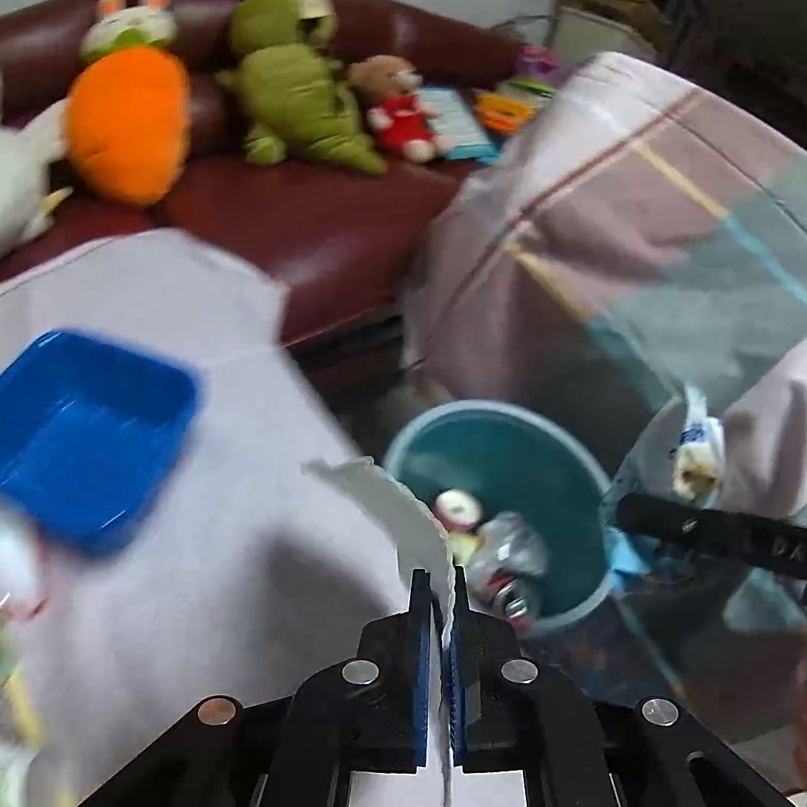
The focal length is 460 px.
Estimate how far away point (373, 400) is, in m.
0.995
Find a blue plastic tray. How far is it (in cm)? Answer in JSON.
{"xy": [81, 432], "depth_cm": 24.0}
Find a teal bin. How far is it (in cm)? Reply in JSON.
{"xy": [505, 455], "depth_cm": 50.4}
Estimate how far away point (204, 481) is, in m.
0.255
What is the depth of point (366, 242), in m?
0.618
